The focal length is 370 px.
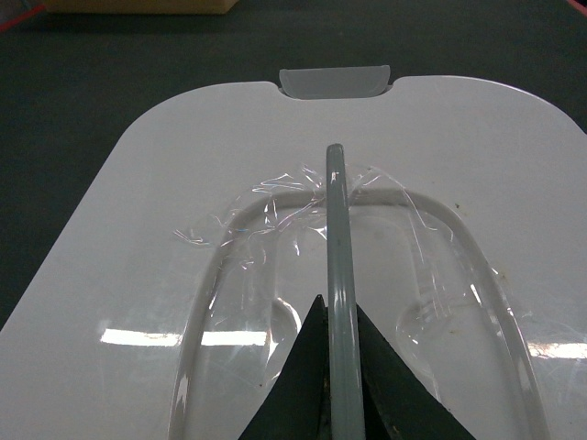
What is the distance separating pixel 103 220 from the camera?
0.155 metres

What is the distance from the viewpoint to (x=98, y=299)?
0.127 m

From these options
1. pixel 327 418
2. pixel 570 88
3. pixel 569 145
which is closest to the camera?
pixel 327 418

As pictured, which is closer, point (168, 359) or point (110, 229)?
point (168, 359)

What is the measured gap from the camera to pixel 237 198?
0.506 ft

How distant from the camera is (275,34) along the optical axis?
758 millimetres

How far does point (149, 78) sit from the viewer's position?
0.627m

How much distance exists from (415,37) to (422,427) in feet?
2.673

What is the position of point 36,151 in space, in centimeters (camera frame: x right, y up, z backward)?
(-34.6, 9.9, -48.0)

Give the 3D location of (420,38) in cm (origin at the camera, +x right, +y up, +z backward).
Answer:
(23.6, 37.2, -72.5)

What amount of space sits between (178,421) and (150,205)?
8.9 cm

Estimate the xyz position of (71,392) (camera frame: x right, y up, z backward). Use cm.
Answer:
(-6.6, -4.8, -10.6)

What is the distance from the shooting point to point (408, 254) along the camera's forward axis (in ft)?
0.427

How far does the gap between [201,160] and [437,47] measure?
67.4cm

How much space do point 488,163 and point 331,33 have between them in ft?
2.307

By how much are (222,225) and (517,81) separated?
622 mm

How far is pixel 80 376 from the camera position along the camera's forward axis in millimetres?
109

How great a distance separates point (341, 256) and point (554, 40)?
0.852 metres

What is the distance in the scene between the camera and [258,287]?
0.417 ft

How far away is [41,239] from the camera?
0.334 metres

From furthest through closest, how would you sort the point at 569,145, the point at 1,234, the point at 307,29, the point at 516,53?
the point at 307,29, the point at 516,53, the point at 1,234, the point at 569,145

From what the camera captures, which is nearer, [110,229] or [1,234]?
[110,229]

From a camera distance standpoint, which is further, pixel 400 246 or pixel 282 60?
pixel 282 60
